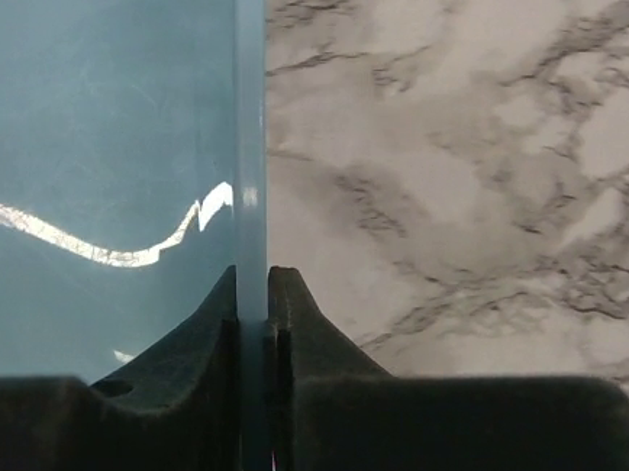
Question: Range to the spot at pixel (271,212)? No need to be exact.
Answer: Estimated at 0.23 m.

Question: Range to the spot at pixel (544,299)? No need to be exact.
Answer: Estimated at 0.28 m.

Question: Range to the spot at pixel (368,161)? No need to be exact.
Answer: Estimated at 0.24 m.

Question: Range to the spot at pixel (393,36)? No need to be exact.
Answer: Estimated at 0.24 m.

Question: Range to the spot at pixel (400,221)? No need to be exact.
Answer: Estimated at 0.25 m.

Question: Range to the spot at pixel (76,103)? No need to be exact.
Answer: Estimated at 0.19 m.

